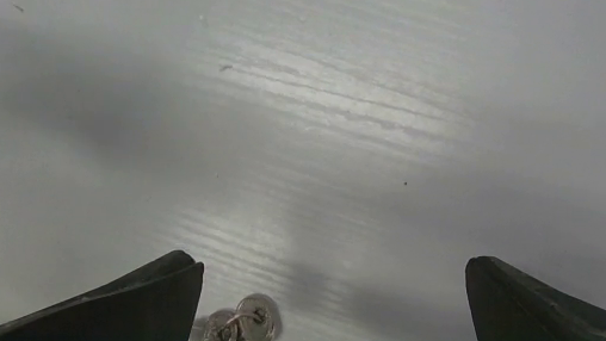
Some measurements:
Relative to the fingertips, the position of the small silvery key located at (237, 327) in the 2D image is lower.
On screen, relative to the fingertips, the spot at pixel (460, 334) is lower.
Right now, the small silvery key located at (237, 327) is 0.08 meters from the gripper tips.
